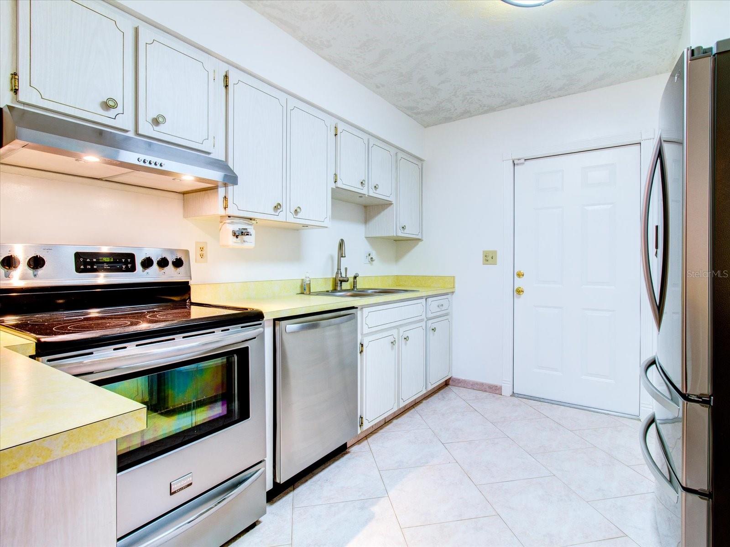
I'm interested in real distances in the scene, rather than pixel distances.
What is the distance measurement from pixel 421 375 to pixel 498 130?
7.19ft

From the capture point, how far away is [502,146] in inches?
127

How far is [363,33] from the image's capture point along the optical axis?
7.04ft

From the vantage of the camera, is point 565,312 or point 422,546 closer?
point 422,546

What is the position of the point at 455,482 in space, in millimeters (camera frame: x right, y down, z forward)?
(464, 1073, 1910)

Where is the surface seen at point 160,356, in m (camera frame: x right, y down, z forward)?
(-0.69, 0.28, 1.26)

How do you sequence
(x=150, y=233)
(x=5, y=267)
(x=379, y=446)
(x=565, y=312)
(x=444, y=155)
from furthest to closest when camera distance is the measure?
(x=444, y=155)
(x=565, y=312)
(x=379, y=446)
(x=150, y=233)
(x=5, y=267)

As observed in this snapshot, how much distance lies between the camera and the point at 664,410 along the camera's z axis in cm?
130

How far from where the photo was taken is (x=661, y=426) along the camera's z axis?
1.34 meters

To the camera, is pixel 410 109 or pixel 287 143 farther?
pixel 410 109

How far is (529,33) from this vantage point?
7.08 ft

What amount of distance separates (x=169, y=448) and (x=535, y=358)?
2765 mm

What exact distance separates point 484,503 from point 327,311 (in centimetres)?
119

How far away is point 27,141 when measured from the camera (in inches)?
45.3

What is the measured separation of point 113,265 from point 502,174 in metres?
2.89

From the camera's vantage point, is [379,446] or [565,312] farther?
[565,312]

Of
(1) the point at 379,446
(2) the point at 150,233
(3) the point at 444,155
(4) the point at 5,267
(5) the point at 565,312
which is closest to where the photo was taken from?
(4) the point at 5,267

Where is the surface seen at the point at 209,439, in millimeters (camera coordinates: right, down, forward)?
(-594, 634, 1425)

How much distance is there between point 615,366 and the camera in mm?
2773

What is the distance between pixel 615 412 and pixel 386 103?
2.96 m

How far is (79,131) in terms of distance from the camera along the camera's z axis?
1287mm

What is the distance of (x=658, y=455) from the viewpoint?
55.7 inches

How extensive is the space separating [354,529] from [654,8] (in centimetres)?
292
